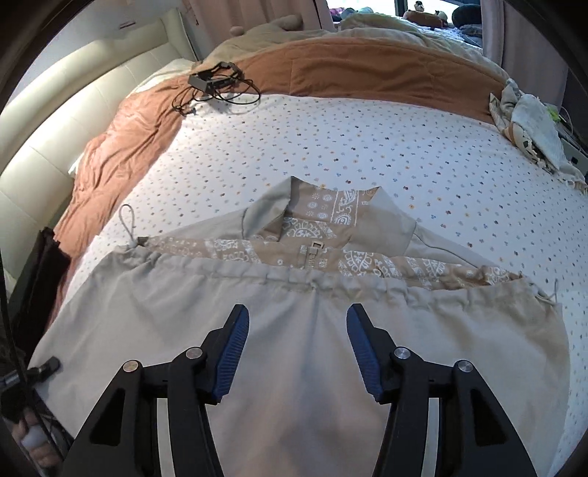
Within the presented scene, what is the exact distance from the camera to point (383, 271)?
0.219 meters

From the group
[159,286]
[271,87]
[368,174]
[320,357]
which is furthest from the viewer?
[271,87]

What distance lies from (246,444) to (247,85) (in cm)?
76.0

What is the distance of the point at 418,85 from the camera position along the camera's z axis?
0.439 metres

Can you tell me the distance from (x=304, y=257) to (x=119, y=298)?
10.85 inches

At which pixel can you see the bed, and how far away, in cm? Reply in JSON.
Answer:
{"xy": [368, 154], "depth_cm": 34.5}

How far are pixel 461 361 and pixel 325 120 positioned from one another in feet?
1.625

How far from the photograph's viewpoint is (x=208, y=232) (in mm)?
290

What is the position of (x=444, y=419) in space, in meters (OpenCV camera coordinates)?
(0.052, 0.059, 0.050)

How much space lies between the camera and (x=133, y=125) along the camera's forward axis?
531 millimetres

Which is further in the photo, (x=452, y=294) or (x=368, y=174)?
(x=368, y=174)

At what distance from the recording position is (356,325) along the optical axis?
0.105 meters

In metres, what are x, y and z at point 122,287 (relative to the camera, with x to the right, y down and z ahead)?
(-0.261, 0.053, 0.261)

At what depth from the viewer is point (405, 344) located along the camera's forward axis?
0.172m

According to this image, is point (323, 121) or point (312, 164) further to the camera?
point (323, 121)

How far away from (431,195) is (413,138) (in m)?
0.161

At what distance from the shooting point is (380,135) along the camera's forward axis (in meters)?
0.374

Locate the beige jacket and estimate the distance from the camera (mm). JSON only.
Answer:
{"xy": [294, 330], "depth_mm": 201}

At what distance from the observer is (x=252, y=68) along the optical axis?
0.512 m
